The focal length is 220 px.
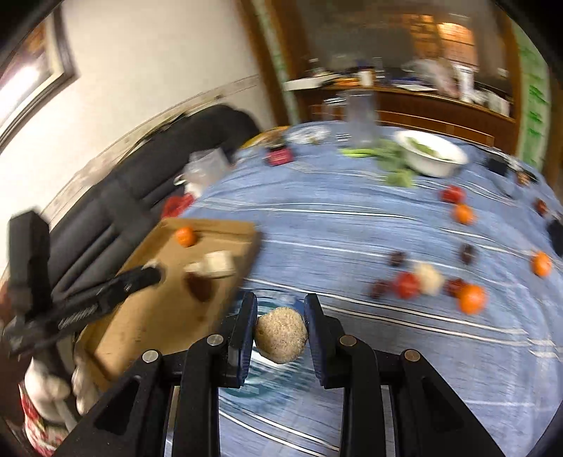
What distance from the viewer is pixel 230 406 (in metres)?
0.170

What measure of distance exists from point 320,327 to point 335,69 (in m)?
1.410

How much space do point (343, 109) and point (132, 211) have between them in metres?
1.039

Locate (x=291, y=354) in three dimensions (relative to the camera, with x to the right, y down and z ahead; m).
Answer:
(0.006, 0.056, 0.098)

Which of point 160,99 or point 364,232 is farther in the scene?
point 160,99

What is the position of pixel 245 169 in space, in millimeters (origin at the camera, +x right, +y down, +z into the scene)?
(-78, -177, 495)

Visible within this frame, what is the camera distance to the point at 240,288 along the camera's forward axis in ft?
0.908

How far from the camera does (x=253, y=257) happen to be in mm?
305

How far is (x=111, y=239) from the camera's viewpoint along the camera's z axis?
0.865 meters

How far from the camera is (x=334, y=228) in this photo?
305 mm

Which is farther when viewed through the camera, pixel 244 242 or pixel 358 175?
pixel 358 175

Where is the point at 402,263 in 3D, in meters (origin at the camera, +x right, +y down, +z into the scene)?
(0.151, 0.026, 0.232)

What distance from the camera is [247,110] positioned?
1.408 meters

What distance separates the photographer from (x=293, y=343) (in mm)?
99

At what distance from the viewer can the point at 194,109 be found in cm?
115.0

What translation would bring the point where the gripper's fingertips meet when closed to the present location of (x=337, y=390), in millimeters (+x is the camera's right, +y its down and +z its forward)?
(54, 101, 32)

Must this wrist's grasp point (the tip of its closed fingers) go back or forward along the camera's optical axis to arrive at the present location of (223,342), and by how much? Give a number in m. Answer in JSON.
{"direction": "back", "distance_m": 0.052}

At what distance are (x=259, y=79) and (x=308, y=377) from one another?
73.26 inches

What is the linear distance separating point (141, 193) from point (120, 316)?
2.933 ft

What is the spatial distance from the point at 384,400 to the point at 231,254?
27.5cm

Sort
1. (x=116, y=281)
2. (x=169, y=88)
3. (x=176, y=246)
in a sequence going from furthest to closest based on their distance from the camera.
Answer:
(x=169, y=88), (x=176, y=246), (x=116, y=281)

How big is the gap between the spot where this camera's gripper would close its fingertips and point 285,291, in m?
0.129

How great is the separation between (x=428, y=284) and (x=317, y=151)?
41.4 centimetres

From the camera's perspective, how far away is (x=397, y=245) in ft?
0.831

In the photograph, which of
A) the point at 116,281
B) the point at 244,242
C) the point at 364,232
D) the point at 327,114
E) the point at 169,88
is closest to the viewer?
the point at 116,281

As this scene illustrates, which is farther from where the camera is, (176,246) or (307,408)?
(176,246)

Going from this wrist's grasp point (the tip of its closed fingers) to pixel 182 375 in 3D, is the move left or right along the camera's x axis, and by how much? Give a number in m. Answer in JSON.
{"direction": "left", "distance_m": 0.033}
